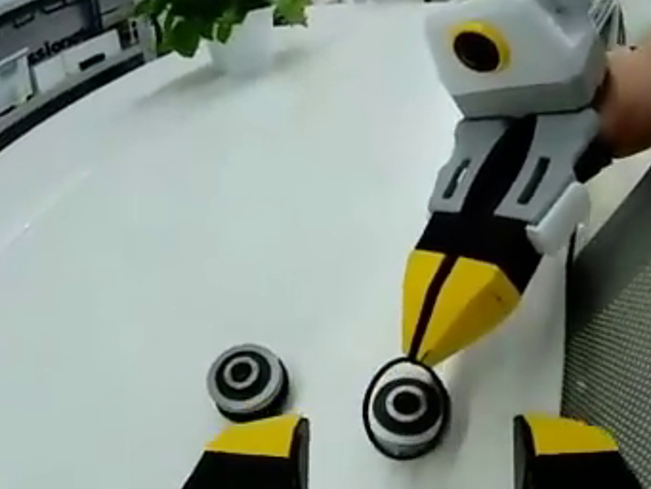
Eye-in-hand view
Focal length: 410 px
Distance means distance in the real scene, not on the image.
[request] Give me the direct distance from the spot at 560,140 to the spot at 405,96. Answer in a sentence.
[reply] A straight line from the spot at 560,140 to the spot at 405,96 would be 41.9 cm long.
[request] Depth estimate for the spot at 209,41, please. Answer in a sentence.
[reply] From the look of it, the spot at 209,41 is 70.6 cm from the camera.
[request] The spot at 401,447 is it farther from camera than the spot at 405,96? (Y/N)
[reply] N
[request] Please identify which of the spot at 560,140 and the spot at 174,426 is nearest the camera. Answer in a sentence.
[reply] The spot at 560,140 and the spot at 174,426 differ in depth, and the closer of them is the spot at 560,140.
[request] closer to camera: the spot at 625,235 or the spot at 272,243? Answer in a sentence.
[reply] In the comparison between the spot at 625,235 and the spot at 272,243, the closer to the camera is the spot at 625,235.
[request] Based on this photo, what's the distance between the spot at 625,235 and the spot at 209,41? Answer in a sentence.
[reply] distance from the spot at 625,235 to the spot at 209,41 is roughly 76.8 cm
